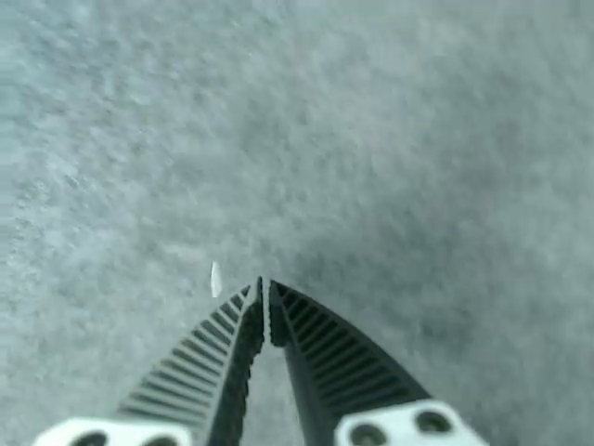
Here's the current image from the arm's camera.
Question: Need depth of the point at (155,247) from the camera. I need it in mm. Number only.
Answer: 158

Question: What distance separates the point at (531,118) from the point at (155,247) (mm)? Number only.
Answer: 154

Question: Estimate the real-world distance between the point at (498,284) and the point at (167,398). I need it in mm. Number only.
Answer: 138

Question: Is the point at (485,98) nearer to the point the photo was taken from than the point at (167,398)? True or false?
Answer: False

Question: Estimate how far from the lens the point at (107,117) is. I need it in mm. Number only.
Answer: 154

